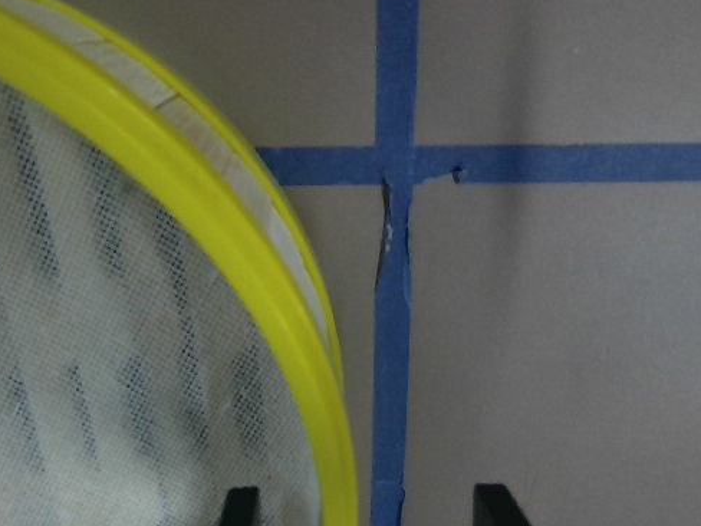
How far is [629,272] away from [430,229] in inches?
2.24

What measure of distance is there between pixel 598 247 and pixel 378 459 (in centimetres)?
8.8

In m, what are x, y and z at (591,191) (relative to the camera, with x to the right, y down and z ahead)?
(0.063, -0.019, 0.176)

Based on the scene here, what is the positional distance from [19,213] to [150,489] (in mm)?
77

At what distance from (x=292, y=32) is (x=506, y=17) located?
0.167 feet

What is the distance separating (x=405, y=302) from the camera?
18.3 centimetres

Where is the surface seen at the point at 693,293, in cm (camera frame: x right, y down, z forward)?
(9.5, 0.9, 18.8)

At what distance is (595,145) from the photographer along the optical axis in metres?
0.172

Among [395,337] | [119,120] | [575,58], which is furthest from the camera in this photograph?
[395,337]

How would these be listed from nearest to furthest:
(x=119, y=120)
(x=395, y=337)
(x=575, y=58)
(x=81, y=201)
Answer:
(x=119, y=120) → (x=81, y=201) → (x=575, y=58) → (x=395, y=337)

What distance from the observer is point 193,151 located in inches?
4.30

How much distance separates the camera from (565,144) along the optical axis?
0.171 metres

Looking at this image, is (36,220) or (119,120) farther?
(36,220)

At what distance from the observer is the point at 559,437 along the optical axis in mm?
201

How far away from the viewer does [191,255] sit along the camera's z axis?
0.487 ft

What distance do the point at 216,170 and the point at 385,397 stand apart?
102 millimetres

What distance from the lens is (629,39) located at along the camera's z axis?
164mm

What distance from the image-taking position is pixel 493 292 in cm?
18.4

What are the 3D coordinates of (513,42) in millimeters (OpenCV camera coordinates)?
(39, -53, 162)

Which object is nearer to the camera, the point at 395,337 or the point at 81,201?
the point at 81,201

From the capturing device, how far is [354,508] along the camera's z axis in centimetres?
13.2

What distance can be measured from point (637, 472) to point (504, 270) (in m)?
0.082
